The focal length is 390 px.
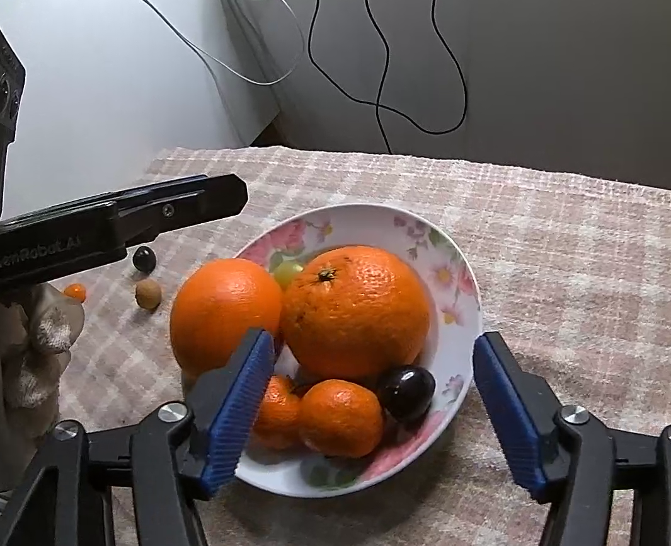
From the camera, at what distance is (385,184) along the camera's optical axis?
11.95 inches

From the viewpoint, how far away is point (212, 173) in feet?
1.358

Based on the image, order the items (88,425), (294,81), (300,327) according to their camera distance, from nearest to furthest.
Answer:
1. (300,327)
2. (88,425)
3. (294,81)

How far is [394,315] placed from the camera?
6.64 inches

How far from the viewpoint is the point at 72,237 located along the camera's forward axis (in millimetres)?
100

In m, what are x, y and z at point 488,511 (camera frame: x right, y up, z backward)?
(0.068, -0.114, -0.147)

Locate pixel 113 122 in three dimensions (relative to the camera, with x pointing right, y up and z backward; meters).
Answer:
(-0.327, 0.206, -0.465)

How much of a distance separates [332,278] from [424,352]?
2.43 inches

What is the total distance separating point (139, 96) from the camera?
0.487 metres

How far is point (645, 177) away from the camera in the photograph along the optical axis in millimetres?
446

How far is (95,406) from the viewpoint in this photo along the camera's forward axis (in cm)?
27.1

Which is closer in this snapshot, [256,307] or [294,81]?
[256,307]

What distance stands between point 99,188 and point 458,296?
51.0cm

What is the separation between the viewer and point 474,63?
45.8cm

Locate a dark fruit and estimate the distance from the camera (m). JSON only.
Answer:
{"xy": [407, 393], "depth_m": 0.158}

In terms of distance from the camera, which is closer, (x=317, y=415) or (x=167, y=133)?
(x=317, y=415)

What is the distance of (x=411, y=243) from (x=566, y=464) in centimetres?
17.2

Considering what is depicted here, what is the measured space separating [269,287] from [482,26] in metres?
0.443
